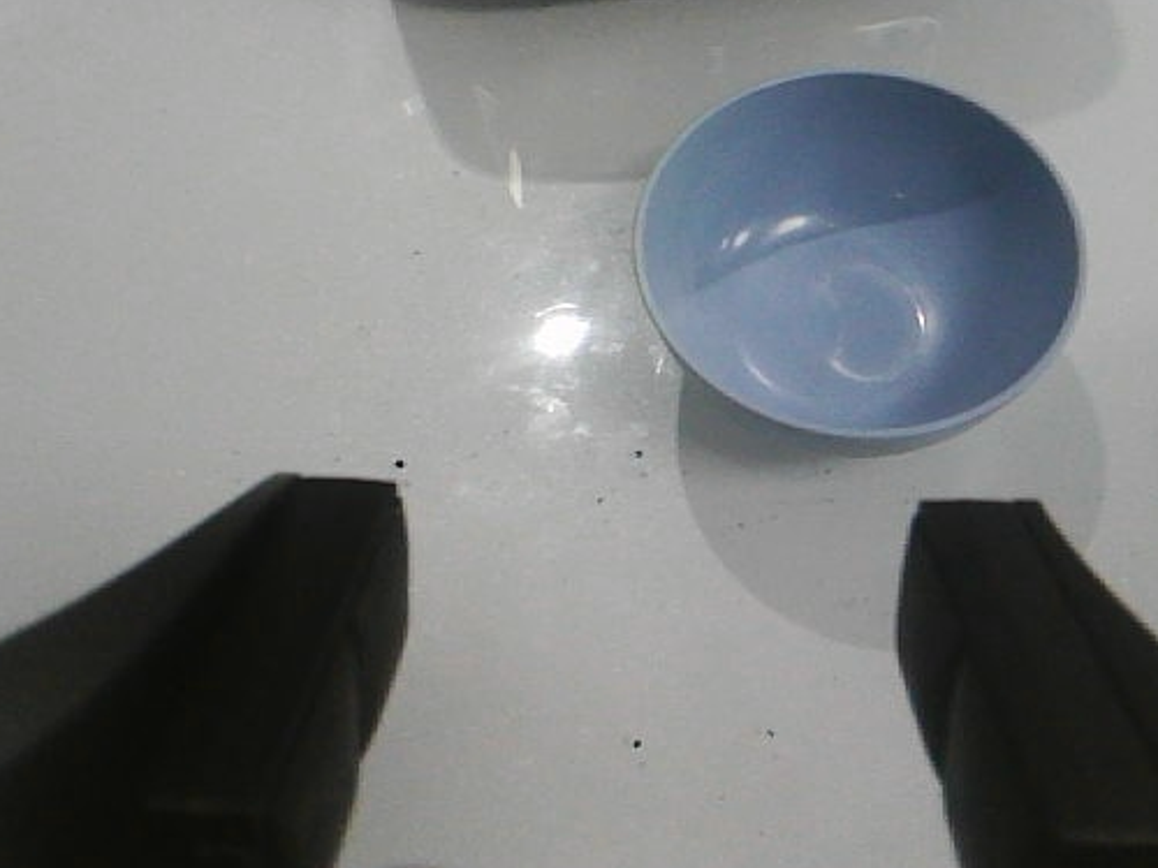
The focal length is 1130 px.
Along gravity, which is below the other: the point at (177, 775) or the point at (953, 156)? point at (953, 156)
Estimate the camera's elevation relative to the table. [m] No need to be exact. 0.34
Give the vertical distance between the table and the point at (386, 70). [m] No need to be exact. 0.00
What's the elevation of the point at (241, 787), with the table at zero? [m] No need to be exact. 0.26
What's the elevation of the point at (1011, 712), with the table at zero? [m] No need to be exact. 0.25
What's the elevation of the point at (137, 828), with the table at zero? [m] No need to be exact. 0.26
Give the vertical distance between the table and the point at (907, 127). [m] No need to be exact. 0.04
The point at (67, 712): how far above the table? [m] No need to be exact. 0.27
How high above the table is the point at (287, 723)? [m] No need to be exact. 0.26
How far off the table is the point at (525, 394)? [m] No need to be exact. 0.00
